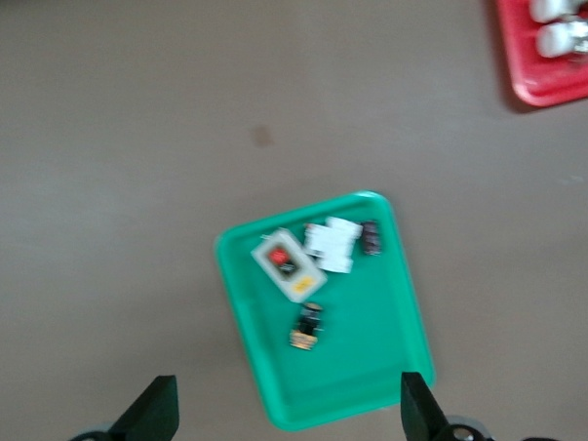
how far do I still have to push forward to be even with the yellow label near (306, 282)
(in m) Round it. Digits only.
0.37

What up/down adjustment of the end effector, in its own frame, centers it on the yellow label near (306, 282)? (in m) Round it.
0.03 down

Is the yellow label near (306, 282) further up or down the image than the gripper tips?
up

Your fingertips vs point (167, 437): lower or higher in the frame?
higher

